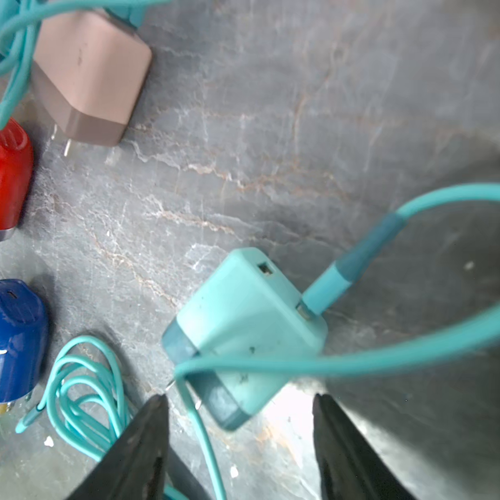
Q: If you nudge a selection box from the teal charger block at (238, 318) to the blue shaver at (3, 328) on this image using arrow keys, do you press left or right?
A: Left
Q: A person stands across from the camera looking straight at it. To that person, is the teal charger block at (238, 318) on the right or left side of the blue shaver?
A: Left
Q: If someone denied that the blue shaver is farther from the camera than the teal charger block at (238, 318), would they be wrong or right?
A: Wrong
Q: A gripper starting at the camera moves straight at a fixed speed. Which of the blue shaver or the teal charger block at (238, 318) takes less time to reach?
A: The teal charger block
